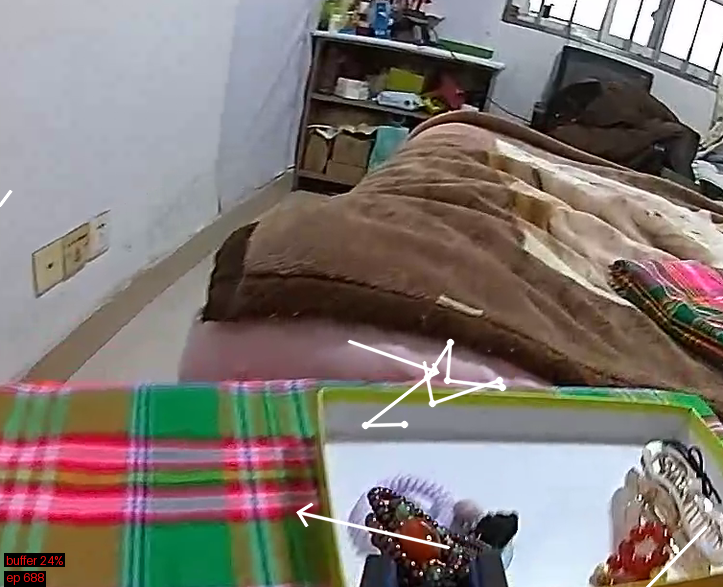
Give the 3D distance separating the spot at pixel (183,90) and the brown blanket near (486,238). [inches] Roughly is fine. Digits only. 41
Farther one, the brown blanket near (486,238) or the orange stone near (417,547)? brown blanket
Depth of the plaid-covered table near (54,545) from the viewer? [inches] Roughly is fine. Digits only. 10
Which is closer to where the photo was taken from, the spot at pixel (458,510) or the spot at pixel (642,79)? spot at pixel (458,510)
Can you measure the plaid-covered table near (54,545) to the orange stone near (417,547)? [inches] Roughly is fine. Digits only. 9
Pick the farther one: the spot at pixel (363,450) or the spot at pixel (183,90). spot at pixel (183,90)
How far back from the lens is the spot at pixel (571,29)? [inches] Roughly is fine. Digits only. 94
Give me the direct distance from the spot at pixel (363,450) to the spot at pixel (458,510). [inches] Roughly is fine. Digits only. 3
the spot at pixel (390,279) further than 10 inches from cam yes
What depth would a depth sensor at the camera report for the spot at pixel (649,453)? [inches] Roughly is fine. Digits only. 13
